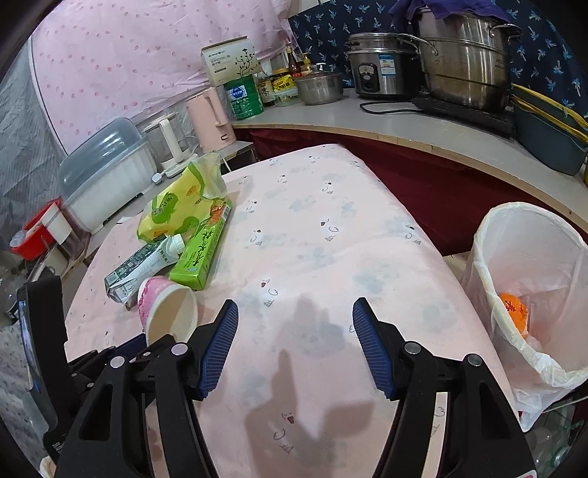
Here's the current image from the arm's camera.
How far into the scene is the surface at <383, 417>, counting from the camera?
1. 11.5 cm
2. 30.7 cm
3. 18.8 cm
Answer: 1.
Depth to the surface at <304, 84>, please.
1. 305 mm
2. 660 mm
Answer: 2.
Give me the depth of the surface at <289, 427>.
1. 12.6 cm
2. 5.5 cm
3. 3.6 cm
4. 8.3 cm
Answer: 1.
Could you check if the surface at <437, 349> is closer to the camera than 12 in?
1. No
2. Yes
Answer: 2.
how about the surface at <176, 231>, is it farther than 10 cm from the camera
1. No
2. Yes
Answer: 2.
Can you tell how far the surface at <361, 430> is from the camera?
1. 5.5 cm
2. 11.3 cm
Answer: 2.
